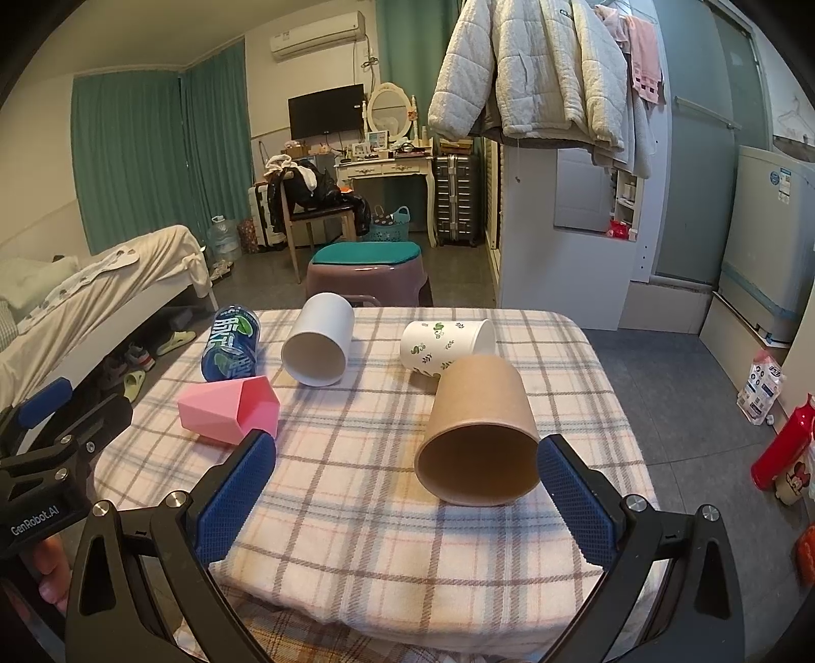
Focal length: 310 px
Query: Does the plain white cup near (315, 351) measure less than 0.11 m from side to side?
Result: Yes
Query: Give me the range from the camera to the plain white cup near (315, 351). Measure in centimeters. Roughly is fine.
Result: 31 cm
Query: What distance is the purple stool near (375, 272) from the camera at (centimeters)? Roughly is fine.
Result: 76 cm
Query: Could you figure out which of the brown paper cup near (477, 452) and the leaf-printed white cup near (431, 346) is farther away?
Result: The leaf-printed white cup
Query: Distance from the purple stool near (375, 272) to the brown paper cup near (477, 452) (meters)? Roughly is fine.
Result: 0.60 m
